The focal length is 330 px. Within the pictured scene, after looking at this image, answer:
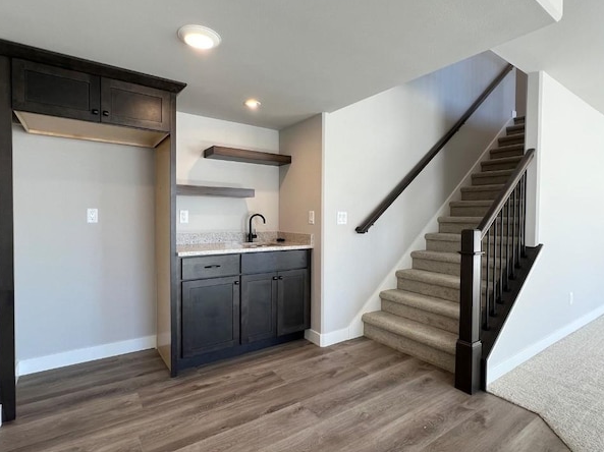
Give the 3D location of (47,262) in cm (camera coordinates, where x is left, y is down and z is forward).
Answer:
(194, 28, 256)

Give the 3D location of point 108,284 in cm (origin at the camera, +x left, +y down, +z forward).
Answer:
(162, 49, 281)

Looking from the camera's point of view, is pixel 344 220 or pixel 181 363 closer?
pixel 181 363

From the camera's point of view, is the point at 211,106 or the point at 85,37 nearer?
the point at 85,37

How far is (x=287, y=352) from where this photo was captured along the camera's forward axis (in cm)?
294

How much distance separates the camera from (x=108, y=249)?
110 inches

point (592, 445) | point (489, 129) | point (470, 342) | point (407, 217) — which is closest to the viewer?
point (592, 445)

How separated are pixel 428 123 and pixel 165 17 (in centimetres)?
306

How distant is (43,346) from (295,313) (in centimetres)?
201

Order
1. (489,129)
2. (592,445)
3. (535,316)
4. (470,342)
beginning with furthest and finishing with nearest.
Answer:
1. (489,129)
2. (535,316)
3. (470,342)
4. (592,445)

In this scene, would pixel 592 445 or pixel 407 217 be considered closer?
pixel 592 445

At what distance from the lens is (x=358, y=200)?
3.24m

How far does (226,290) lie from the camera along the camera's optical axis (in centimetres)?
274

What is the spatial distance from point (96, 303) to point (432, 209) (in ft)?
11.7

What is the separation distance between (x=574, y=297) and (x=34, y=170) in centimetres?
497

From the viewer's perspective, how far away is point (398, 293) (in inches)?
133

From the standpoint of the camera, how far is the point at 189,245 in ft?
9.99

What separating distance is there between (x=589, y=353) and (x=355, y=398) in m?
2.24

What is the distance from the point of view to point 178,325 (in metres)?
2.53

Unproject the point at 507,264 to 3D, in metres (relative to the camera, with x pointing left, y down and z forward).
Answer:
(-1.66, 0.31, 2.66)

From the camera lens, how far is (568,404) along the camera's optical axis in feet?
6.87

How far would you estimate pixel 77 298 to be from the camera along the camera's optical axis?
2683mm

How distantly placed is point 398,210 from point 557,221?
140 cm
